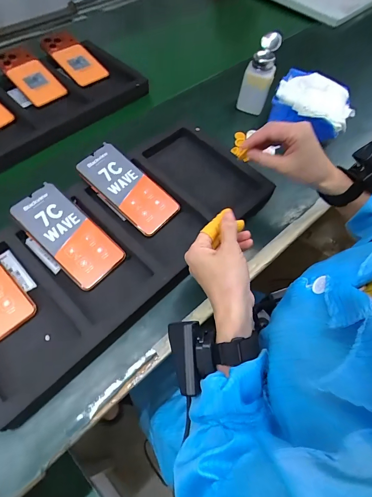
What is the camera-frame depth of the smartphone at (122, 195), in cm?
48.3
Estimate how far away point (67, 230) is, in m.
0.43
